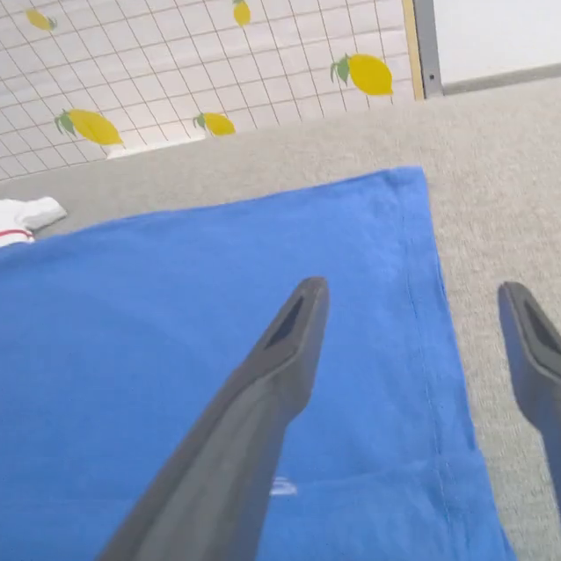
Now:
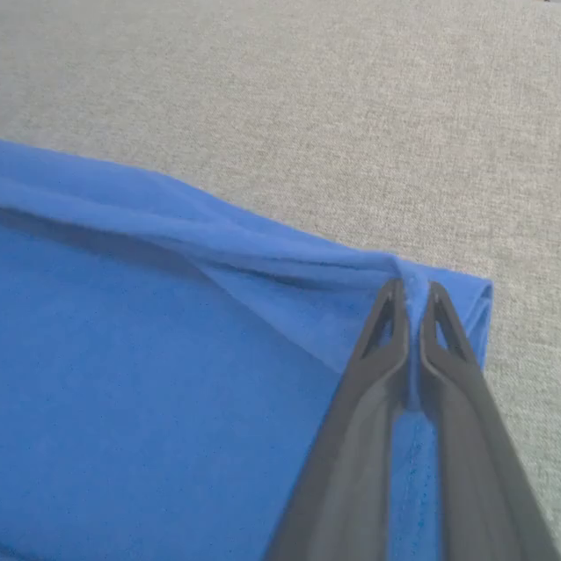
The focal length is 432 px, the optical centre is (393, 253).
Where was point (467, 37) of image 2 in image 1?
[374, 133]
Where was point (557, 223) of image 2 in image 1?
[466, 214]
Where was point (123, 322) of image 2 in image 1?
[208, 352]
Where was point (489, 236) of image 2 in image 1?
[428, 233]
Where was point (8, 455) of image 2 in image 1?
[154, 456]
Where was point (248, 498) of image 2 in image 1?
[330, 414]
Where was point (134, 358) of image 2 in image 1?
[224, 368]
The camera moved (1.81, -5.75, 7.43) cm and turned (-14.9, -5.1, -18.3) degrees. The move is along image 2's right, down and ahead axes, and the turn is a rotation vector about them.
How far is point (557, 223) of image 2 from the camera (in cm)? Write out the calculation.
Same point in image 1: (466, 214)
Lens distortion: small
With the camera's turn undone = (466, 214) rotated by (14.9, 5.1, 18.3) degrees = (539, 129)
Parallax in y = 129 - 223 = -94 px
Pixels from centre = 129 - 253 = -124 px
Depth = (focal length * move down - pixels from centre * move ahead) / parallax = (432 * (-5.75) - (-124) * 7.43) / (-94) = (-2484 - (-921.32)) / (-94) = -1562.68 / (-94) = 16.6 cm
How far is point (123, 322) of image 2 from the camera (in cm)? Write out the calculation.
Same point in image 1: (208, 352)
Lens distortion: small
With the camera's turn undone = (208, 352) rotated by (14.9, 5.1, 18.3) degrees = (250, 184)
Parallax in y = 184 - 322 = -138 px
Pixels from centre = 184 - 253 = -69 px
Depth = (focal length * move down - pixels from centre * move ahead) / parallax = (432 * (-5.75) - (-69) * 7.43) / (-138) = (-2484 - (-512.67)) / (-138) = -1971.33 / (-138) = 14.3 cm
